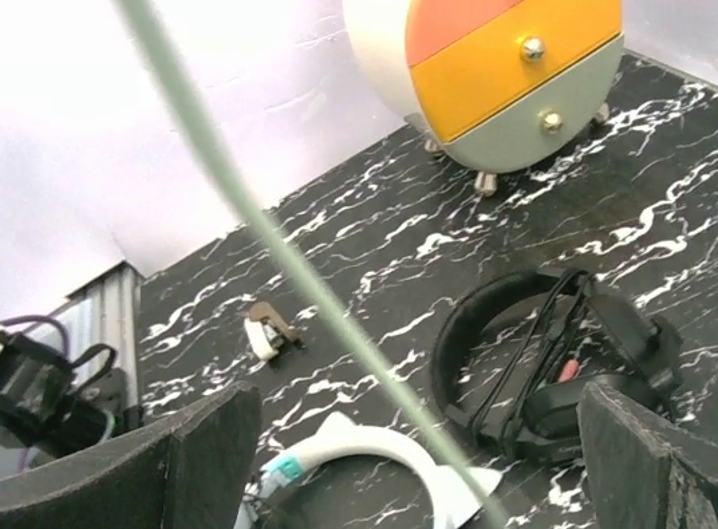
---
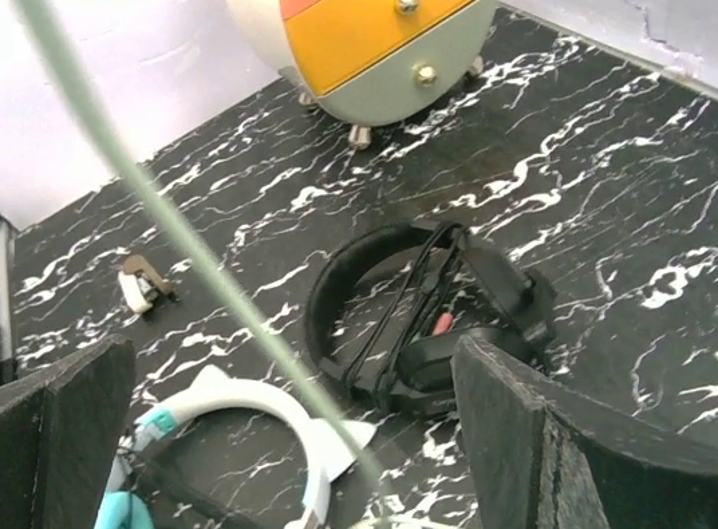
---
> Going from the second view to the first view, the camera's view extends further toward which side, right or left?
left
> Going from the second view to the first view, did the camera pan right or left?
left
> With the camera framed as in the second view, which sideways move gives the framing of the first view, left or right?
left
